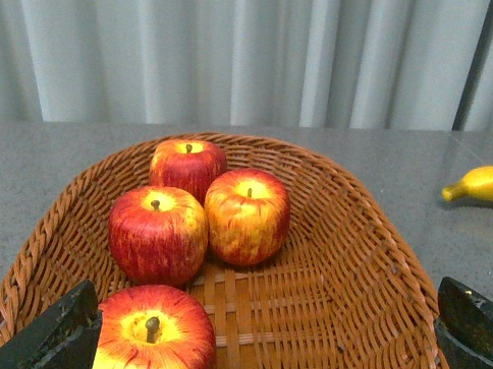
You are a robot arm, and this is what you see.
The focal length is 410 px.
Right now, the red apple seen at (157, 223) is 17 centimeters from the gripper tips.
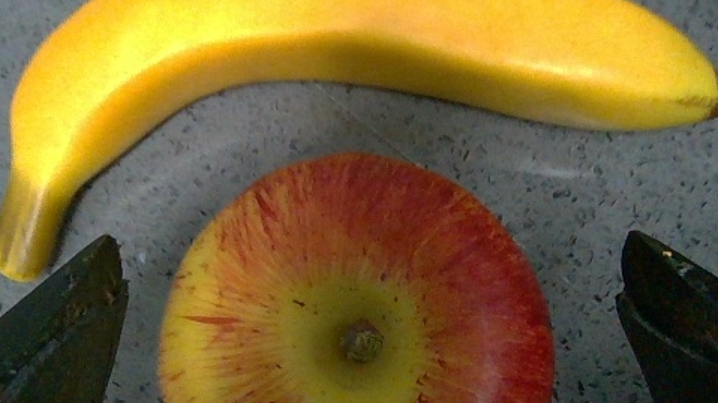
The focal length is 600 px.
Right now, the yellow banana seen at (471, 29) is 7 centimeters from the gripper tips.
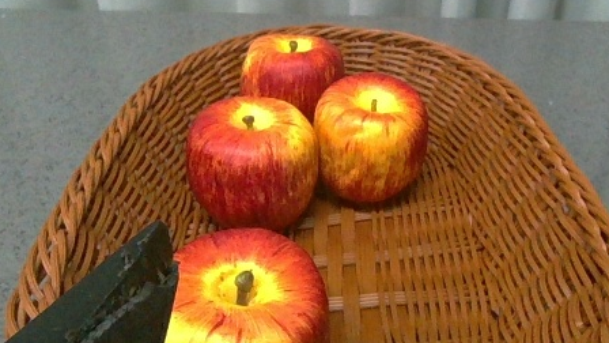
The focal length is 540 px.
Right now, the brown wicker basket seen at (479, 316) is 18 centimeters from the gripper tips.
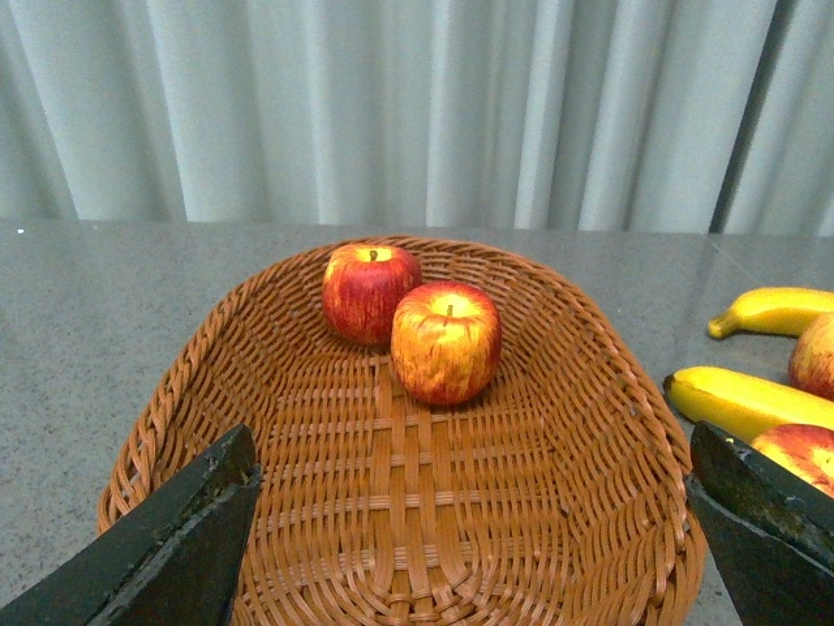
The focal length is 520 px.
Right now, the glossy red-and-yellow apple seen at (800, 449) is 22 centimeters from the gripper tips.
